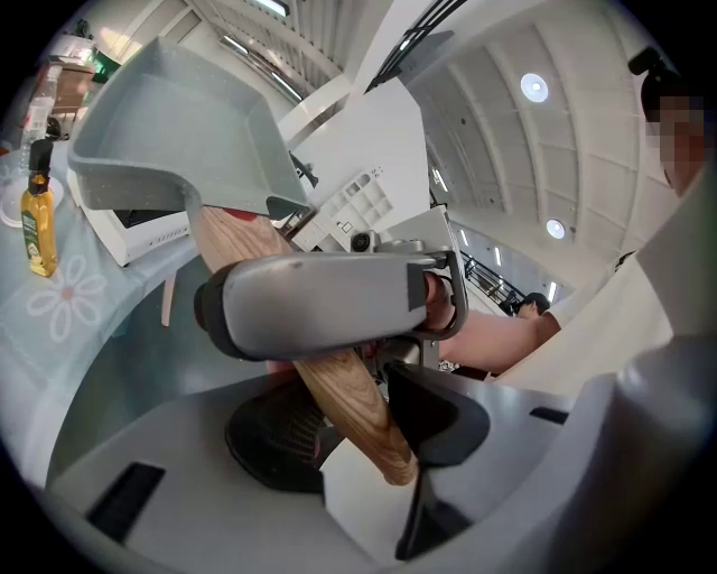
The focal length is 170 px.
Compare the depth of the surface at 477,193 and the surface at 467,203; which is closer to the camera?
The surface at 477,193.

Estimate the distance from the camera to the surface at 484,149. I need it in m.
About 3.94m.

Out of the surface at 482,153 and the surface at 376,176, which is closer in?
The surface at 376,176.

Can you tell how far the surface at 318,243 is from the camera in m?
About 3.26m.

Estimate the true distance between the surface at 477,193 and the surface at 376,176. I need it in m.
About 5.72m.

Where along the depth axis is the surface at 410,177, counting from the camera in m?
About 3.16m.

